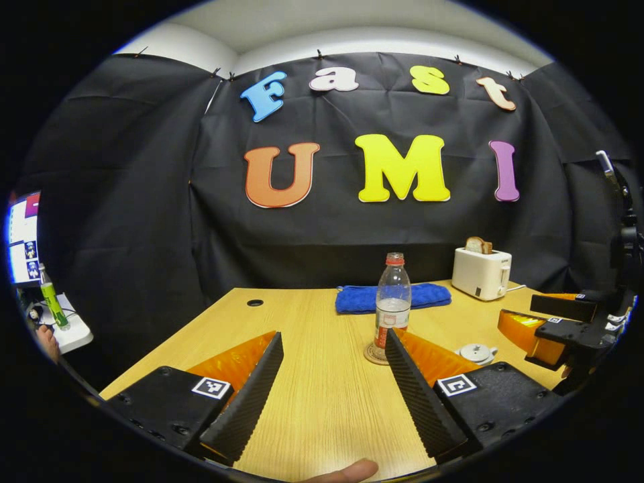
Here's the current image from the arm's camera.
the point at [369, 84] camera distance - 0.671 m
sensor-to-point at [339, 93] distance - 0.691 m
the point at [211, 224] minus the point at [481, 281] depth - 0.273 m
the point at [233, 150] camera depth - 0.744 m
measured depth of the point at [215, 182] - 0.728 m
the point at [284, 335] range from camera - 0.409 m
